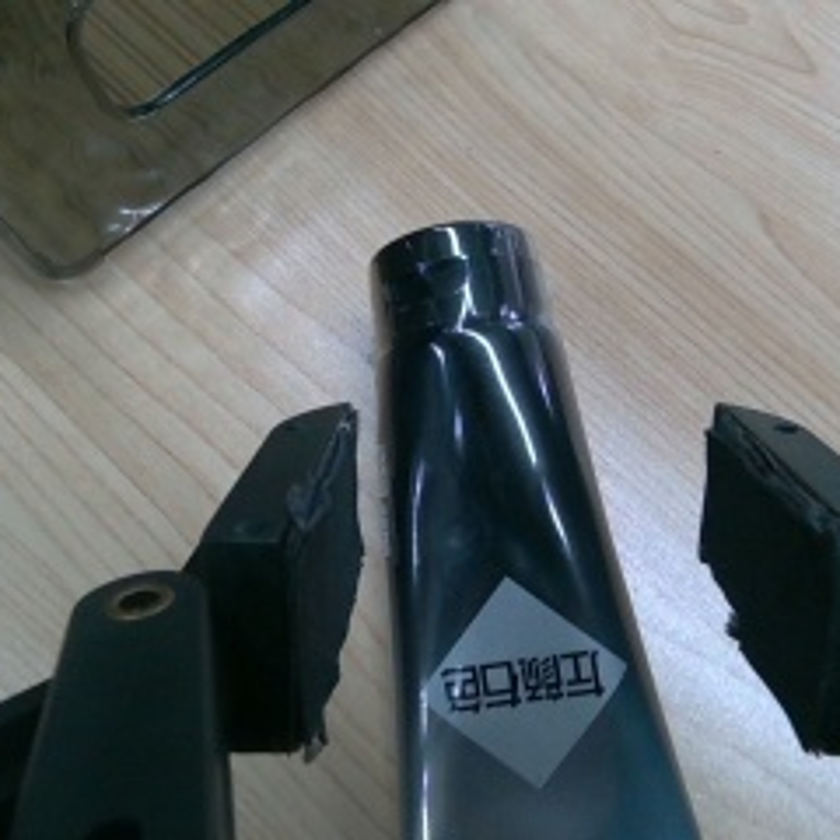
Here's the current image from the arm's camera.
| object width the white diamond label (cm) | 2.8 |
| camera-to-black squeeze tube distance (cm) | 14.2 |
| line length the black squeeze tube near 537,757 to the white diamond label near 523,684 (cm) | 1.4 |
